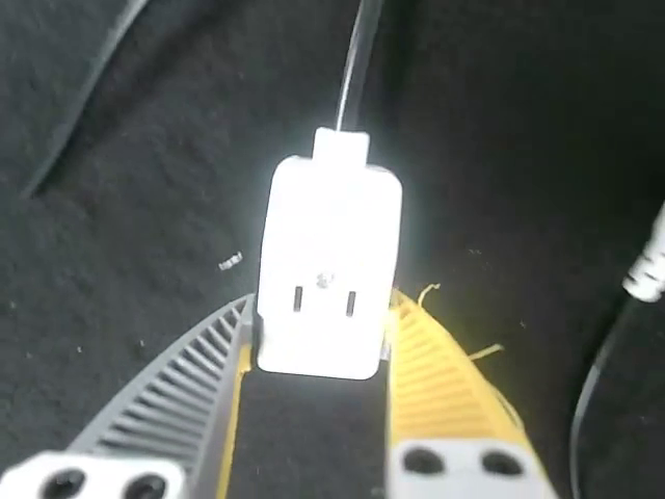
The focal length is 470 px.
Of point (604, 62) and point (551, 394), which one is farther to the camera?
point (551, 394)

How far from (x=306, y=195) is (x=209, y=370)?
44 mm

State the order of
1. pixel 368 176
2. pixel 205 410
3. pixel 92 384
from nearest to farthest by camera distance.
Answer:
pixel 205 410
pixel 368 176
pixel 92 384

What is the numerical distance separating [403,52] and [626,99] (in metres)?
0.051

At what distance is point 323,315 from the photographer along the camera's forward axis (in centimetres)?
11.6

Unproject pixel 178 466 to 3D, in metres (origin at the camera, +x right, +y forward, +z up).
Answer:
(-0.022, 0.074, -0.035)

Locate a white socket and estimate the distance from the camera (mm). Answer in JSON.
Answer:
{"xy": [329, 261], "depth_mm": 114}

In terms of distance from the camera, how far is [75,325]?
0.145 meters

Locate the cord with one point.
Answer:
(358, 53)

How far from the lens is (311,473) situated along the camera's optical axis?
0.157 meters

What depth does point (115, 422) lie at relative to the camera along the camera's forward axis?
83 millimetres

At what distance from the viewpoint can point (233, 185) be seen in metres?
0.123

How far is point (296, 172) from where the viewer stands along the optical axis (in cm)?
10.9

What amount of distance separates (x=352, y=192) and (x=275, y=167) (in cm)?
2.3

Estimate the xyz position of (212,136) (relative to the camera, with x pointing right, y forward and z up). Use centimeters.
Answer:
(-2.7, 11.9, 2.7)

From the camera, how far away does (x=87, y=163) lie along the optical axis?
12.6 cm

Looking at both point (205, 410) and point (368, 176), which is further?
point (368, 176)

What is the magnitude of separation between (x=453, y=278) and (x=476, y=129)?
0.127 feet

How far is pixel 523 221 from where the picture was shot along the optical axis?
11.9 centimetres
